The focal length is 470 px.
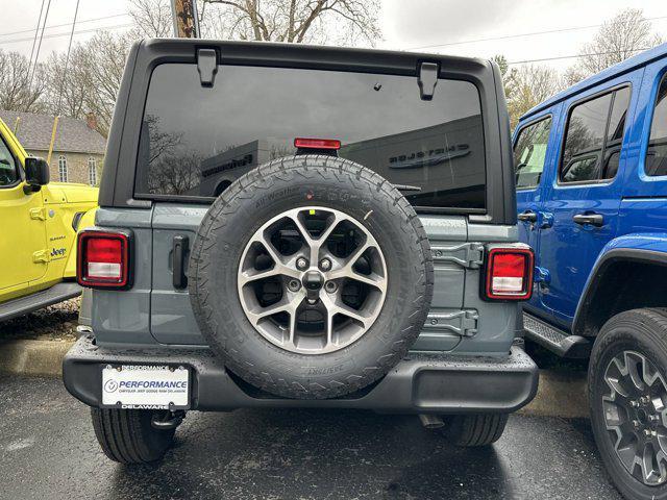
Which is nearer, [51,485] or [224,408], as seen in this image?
[224,408]

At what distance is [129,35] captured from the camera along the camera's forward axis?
27.9 m

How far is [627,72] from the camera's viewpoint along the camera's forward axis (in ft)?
9.04

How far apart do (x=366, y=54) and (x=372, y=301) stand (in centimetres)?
109

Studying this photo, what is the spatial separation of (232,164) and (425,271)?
948mm

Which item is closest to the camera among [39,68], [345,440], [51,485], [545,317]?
[51,485]

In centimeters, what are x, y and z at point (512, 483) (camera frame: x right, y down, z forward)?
(92, 120, 244)

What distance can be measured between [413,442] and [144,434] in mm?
1505

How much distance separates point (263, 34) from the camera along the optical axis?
2066cm

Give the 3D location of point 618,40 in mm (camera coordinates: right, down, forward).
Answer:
(18317, -13495, 30516)

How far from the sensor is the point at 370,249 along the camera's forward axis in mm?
1861

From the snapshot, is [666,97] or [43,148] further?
[43,148]

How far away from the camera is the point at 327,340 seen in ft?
6.11

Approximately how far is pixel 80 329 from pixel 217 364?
68 cm

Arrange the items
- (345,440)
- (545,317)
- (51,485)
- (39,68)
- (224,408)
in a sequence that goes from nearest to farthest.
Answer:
(224,408) → (51,485) → (345,440) → (545,317) → (39,68)

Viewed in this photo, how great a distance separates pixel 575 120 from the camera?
3.39m

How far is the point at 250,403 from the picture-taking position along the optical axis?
1.94 m

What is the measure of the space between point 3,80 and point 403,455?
51.5 meters

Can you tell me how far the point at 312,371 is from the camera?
5.86ft

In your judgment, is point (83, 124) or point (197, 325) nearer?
point (197, 325)

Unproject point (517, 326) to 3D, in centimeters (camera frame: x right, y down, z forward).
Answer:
(84, 35, 218)

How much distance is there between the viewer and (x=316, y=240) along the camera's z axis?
71.4 inches

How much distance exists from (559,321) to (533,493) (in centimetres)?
133
